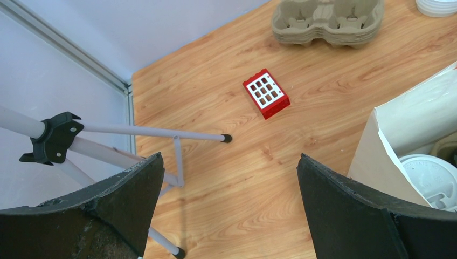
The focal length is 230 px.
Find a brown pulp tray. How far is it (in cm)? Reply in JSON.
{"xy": [341, 21], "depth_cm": 49.4}
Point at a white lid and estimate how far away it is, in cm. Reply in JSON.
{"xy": [432, 174], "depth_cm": 26.9}
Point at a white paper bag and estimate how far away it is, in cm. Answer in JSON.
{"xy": [414, 118], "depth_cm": 23.2}
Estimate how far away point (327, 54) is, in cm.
51.5
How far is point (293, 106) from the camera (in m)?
0.50
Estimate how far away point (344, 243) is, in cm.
8.9
